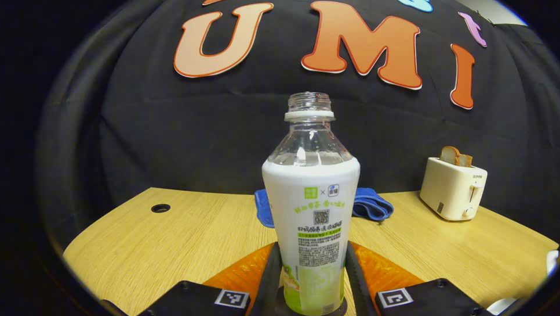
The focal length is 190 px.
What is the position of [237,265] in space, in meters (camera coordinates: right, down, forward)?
(-0.031, 0.078, 0.099)

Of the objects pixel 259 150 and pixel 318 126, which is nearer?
pixel 318 126

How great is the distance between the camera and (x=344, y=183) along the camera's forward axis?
0.280 feet

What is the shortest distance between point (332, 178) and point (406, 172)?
1.689ft

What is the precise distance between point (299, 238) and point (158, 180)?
574 mm

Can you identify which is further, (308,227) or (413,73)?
(413,73)

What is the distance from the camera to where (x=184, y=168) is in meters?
0.483

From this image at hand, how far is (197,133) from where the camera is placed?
1.478 feet

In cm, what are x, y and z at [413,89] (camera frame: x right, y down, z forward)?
(35.6, -22.4, 38.2)

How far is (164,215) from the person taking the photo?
1.121ft

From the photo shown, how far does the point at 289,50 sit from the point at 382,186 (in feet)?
1.627

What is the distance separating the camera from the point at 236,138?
451 millimetres

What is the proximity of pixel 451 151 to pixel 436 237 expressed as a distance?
0.302m

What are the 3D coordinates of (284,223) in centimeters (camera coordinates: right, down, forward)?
(0.1, 4.2, 9.7)

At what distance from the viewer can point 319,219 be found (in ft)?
0.288

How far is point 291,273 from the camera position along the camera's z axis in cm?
10.6

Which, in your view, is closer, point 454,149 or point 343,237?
point 343,237

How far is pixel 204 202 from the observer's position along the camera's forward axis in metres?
0.438

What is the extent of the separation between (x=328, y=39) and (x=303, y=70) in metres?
0.119

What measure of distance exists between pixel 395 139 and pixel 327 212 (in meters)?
0.463

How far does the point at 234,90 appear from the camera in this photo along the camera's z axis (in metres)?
0.415
